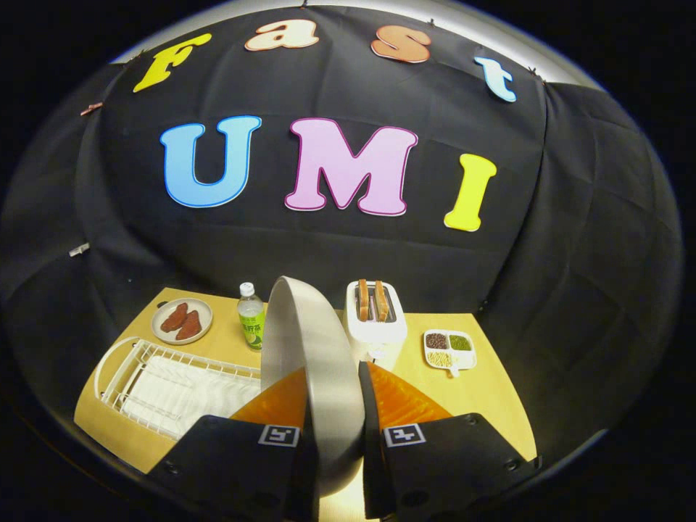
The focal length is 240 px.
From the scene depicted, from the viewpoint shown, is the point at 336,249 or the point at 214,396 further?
the point at 336,249

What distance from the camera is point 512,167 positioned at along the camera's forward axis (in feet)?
2.18

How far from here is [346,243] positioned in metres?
0.72

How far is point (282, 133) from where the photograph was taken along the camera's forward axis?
0.54 meters

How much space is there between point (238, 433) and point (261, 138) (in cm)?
69.0

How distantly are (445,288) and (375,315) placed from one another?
51.7 centimetres

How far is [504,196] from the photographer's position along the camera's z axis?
722mm

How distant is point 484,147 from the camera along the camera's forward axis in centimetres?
62.0

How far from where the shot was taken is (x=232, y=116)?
48.3 cm

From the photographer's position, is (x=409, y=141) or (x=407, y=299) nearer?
(x=409, y=141)

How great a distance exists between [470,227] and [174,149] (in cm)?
101.8

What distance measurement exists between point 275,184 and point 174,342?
0.56 m

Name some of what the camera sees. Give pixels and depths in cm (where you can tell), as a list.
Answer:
- white wire dish rack (163, 388)
- grey plate (309, 348)
- wooden table (489, 392): 41.8 cm
- green-labelled bottle (251, 317): 45.5 cm

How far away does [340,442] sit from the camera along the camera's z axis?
0.07 meters

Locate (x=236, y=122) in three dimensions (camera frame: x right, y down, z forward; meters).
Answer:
(-0.303, -0.445, 0.495)

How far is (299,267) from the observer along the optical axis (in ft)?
2.43

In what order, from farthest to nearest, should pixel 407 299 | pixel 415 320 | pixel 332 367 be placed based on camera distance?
pixel 407 299 > pixel 415 320 > pixel 332 367

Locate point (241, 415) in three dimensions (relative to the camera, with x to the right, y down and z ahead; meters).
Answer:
(-0.044, 0.073, 0.071)
